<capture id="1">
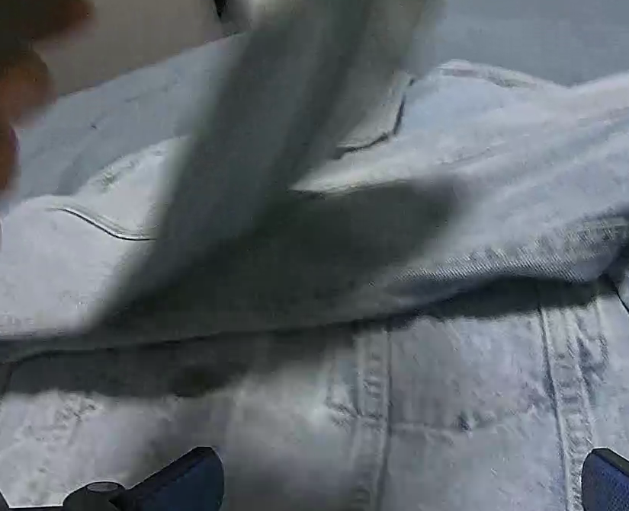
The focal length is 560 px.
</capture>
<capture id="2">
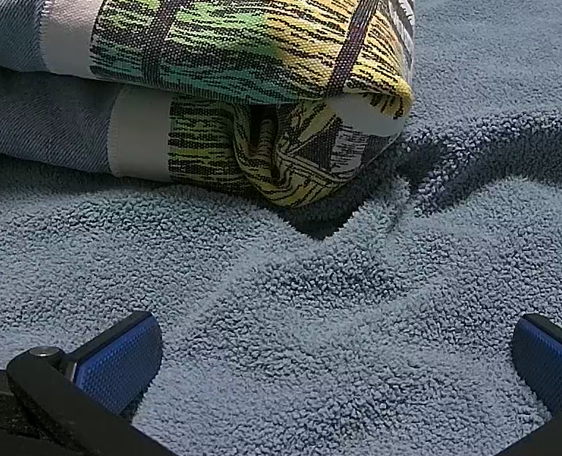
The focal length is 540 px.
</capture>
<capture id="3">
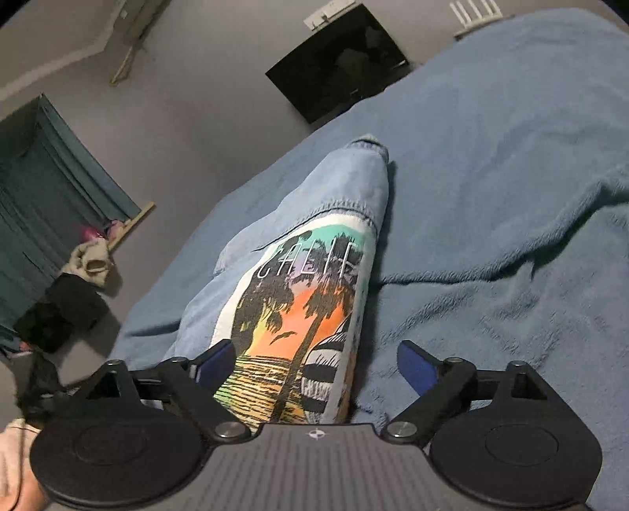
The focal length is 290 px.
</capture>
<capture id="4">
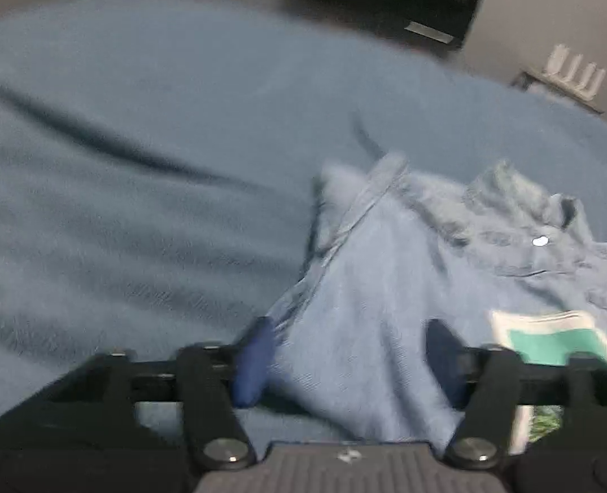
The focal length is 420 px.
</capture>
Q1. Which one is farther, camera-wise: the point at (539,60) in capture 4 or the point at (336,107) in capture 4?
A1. The point at (539,60) in capture 4 is deeper.

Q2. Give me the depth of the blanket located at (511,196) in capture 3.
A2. Its depth is about 22.7 cm.

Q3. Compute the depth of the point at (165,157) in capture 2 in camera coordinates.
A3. Roughly 19.0 cm from the viewpoint.

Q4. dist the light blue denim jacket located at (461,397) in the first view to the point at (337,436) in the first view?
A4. ~4.5 cm

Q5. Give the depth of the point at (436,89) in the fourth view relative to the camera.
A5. 81.6 cm, roughly.

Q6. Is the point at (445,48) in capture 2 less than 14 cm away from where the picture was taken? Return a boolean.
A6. false

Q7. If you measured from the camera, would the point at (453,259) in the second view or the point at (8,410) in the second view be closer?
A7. The point at (8,410) in the second view, I think.

